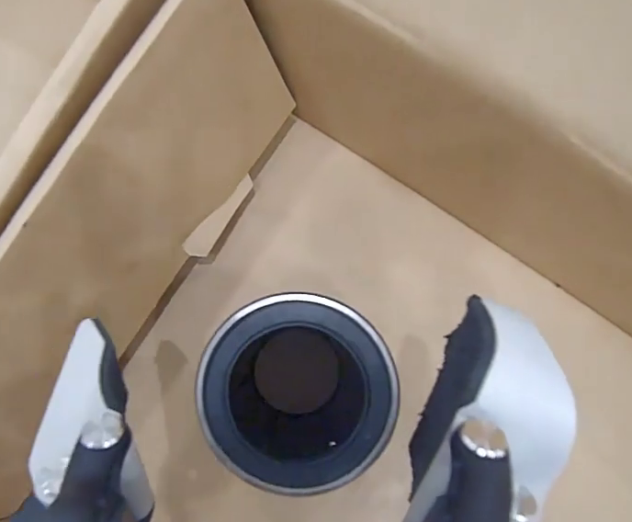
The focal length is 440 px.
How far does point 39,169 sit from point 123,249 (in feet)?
0.11

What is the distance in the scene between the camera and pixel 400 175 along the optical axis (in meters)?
0.18

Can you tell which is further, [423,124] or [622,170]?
[423,124]

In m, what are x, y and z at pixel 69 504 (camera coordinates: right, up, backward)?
(-0.042, -0.041, -0.066)

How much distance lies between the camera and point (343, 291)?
17.9 centimetres

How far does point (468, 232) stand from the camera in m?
0.18

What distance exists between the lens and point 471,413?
0.09 metres

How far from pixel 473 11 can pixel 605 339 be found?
0.14 meters

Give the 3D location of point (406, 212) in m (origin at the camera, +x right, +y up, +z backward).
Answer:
(0.035, 0.019, -0.184)

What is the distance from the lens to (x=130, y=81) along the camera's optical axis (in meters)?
0.12

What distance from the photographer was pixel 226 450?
0.334 ft

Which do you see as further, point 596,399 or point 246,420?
point 596,399

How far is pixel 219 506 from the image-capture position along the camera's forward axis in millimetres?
164

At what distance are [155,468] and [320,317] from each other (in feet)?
0.37

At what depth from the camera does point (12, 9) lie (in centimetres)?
19.8

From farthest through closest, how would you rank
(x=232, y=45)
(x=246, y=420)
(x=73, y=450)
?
(x=232, y=45) > (x=246, y=420) > (x=73, y=450)

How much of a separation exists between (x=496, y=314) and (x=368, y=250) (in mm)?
85

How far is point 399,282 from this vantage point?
18.0cm

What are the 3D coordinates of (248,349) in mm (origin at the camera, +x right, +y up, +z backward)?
(-18, -23, -112)

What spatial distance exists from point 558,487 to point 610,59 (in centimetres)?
15.1

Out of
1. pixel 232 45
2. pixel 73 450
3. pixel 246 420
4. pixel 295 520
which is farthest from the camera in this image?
pixel 295 520

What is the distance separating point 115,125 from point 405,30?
83 mm

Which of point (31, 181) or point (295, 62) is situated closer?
point (31, 181)
